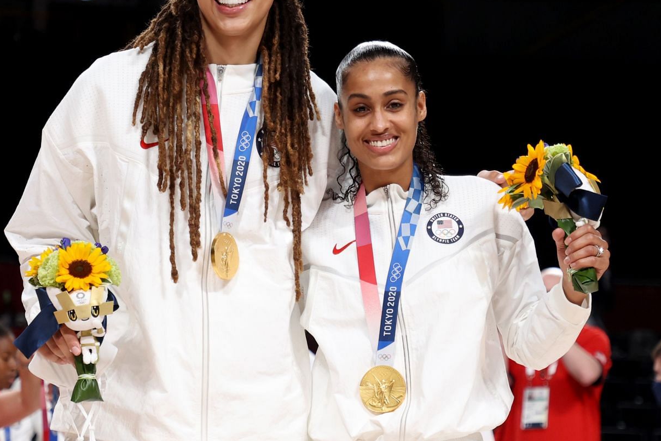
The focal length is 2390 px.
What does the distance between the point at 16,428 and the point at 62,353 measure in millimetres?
8421

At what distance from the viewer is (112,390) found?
5.48 metres

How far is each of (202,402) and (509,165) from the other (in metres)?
18.9

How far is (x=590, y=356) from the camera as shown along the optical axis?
35.4 ft

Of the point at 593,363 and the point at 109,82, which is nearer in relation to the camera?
the point at 109,82

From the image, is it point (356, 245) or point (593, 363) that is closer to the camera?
point (356, 245)

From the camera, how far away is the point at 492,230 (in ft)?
19.6

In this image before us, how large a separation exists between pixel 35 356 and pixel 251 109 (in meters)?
0.82

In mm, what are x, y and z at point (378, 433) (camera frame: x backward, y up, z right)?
(-5484, -487, 110)

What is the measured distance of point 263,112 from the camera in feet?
19.0

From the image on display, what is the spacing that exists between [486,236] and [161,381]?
1010mm

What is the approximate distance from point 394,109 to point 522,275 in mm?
518

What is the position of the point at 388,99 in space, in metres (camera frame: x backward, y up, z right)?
(-5.85, 0.30, 0.14)

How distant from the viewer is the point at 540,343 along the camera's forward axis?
18.5 ft

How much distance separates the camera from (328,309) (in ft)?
18.6

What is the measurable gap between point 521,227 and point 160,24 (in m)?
1.04

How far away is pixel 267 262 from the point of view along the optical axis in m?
5.59

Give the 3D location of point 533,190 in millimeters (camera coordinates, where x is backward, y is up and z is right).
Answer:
(-5615, 71, 476)

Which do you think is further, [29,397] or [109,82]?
[29,397]

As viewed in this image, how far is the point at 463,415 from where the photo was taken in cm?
558

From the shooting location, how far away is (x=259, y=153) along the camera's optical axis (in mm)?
5756
